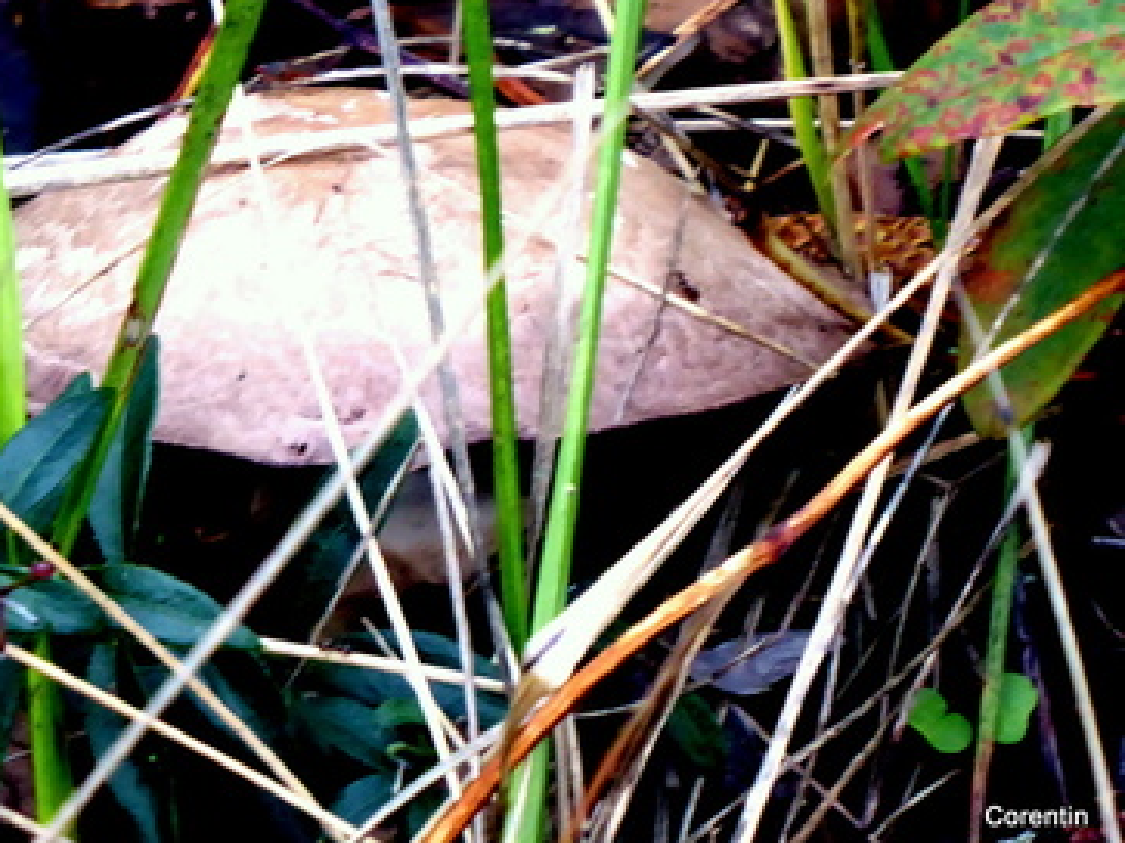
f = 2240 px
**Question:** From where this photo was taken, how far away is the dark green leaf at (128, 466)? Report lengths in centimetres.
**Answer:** 22.4

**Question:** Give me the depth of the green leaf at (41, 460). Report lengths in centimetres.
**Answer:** 21.4

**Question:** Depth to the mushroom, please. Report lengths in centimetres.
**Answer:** 24.8

